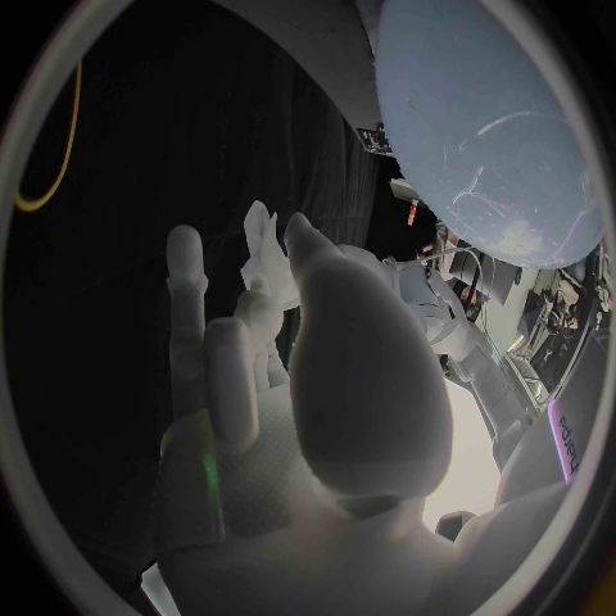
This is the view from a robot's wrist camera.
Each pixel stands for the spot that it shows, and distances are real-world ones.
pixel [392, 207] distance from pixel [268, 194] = 224 centimetres.
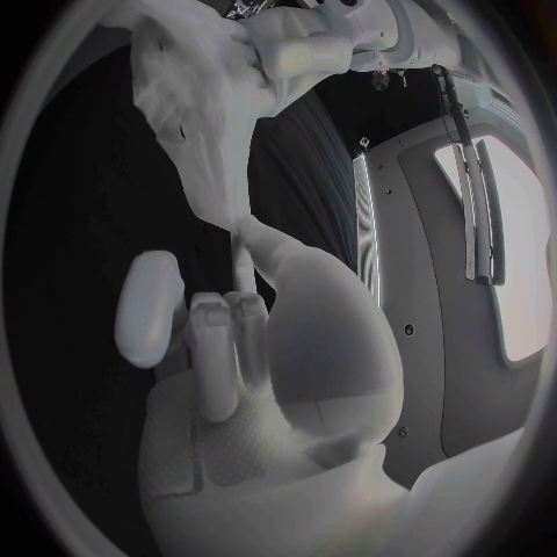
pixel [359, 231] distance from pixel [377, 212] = 30 centimetres.
